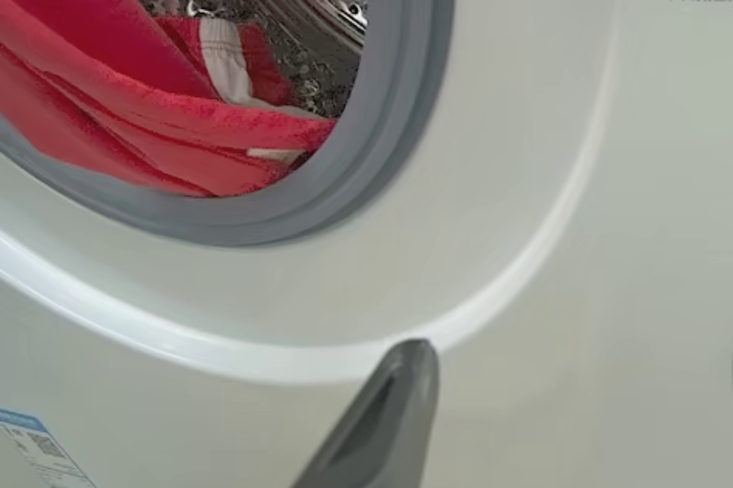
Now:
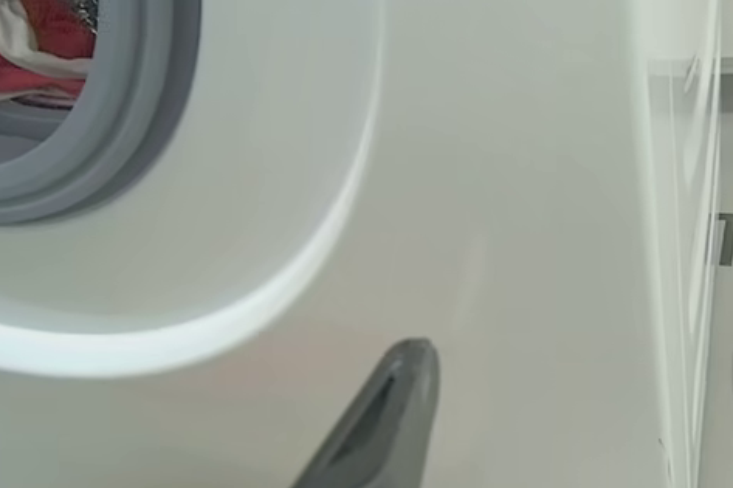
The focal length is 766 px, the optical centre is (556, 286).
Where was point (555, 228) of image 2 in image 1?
[719, 294]
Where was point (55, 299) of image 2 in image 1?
[248, 312]
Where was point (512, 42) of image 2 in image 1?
[711, 142]
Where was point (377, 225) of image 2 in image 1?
[562, 277]
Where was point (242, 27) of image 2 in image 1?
[474, 107]
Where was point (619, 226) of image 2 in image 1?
out of view
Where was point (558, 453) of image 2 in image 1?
out of view
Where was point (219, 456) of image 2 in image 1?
hidden
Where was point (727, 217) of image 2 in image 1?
out of view
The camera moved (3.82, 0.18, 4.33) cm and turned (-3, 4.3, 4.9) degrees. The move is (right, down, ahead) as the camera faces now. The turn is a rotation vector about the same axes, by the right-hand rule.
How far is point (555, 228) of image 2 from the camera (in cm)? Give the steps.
In image 1: (719, 294)
Lens distortion: small
With the camera's turn undone = (719, 294) rotated by (3, -4.3, -4.9) degrees = (658, 243)
Disparity in x = 658 - 555 = 103 px
Pixels from centre = 658 - 556 = 102 px
Depth = (focal length × move right - pixels from centre × move ahead) / disparity = (766 × 3.82 - 102 × 4.33) / 103 = (2926.12 - 441.66) / 103 = 2484.46 / 103 = 24.1 cm
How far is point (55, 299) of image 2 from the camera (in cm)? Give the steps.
In image 1: (248, 312)
Lens distortion: too large to triangulate
Depth by eye ≈ 34.0 cm
